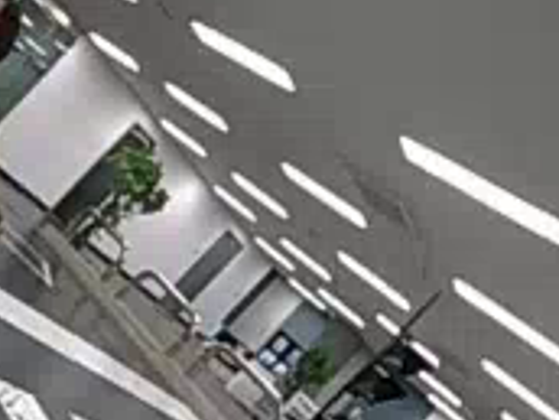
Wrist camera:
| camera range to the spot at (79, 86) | 7.7 metres. |
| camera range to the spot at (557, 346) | 6.1 metres. |
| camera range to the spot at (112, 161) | 7.7 metres. |
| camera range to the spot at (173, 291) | 7.8 metres. |
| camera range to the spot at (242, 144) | 7.6 metres. |
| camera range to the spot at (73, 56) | 7.6 metres. |
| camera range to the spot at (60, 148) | 7.5 metres. |
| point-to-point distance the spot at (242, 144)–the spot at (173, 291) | 1.8 metres. |
